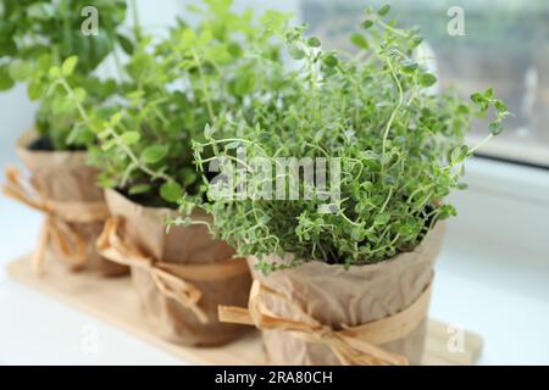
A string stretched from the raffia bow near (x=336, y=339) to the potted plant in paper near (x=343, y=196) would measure 8 centimetres.
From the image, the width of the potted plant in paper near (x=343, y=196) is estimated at 19 centimetres.
